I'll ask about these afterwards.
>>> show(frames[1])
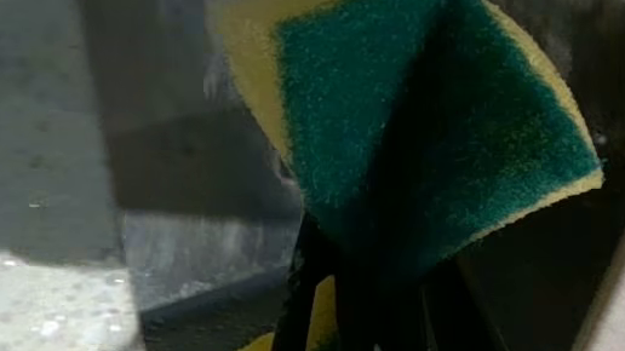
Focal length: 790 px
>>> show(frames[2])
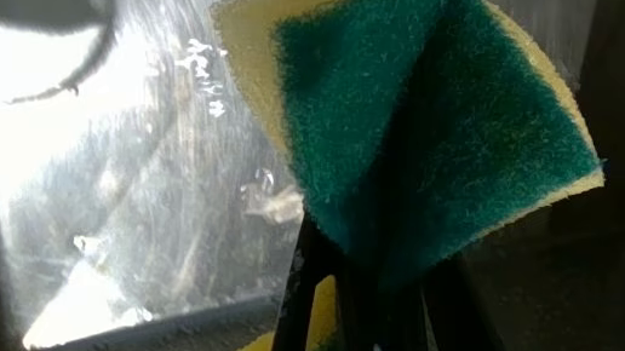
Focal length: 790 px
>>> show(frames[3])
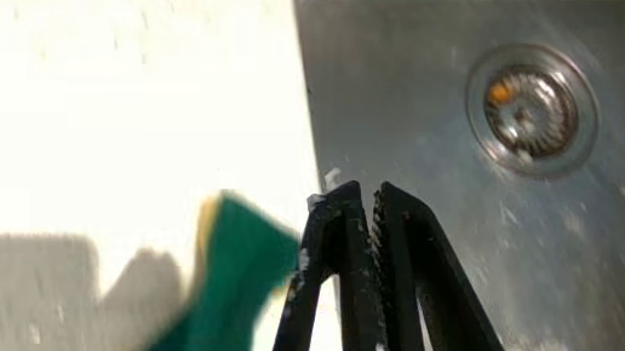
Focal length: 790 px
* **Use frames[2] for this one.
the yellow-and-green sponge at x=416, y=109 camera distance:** 10.0 centimetres
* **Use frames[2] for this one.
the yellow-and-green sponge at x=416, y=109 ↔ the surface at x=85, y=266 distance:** 37.5 centimetres
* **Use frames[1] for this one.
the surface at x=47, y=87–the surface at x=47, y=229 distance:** 3.5 centimetres
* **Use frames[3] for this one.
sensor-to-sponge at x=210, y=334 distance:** 29.5 centimetres
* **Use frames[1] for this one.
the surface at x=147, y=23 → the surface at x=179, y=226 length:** 11.4 centimetres
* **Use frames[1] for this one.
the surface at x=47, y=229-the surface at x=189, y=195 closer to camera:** The surface at x=47, y=229
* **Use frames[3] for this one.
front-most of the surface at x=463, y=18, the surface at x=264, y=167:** The surface at x=264, y=167
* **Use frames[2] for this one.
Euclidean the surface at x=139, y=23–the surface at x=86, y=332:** 17.7 centimetres
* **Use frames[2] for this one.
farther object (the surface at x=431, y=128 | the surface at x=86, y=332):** The surface at x=86, y=332
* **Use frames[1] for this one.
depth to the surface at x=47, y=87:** 19.0 centimetres
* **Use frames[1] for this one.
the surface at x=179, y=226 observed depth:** 45.0 centimetres
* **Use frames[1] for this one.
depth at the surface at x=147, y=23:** 42.2 centimetres
